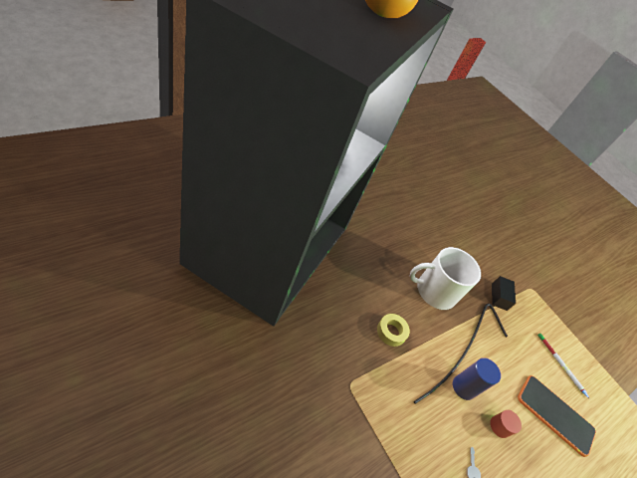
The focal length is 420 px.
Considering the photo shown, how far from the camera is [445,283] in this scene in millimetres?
809

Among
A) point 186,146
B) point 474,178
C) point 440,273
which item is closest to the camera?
point 186,146

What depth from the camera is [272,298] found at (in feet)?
2.259

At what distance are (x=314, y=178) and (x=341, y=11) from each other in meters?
0.189

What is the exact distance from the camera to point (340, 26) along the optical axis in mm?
451

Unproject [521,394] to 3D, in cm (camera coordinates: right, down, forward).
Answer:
(37.1, 28.5, 77.8)

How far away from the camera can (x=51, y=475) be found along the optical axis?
53.5 cm

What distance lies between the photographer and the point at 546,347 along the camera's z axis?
34.29 inches

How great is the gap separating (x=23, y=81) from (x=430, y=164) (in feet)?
7.578

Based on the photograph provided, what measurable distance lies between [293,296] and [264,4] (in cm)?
48.2

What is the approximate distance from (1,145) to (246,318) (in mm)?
595

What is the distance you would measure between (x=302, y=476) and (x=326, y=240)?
1.420ft

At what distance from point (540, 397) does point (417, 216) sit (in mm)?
455

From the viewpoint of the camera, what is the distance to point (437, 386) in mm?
746

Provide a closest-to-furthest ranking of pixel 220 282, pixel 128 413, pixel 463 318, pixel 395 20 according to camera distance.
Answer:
1. pixel 395 20
2. pixel 128 413
3. pixel 220 282
4. pixel 463 318

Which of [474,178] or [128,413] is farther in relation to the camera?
[474,178]

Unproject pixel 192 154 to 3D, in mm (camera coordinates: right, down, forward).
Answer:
(-168, -112, 566)

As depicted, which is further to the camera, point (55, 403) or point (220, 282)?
point (220, 282)

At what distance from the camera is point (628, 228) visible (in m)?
1.233

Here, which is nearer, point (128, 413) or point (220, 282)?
point (128, 413)

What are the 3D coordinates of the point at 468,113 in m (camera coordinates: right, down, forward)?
(0.498, -0.418, 1.411)

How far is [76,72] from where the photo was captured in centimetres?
245.8

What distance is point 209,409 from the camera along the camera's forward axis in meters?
0.632
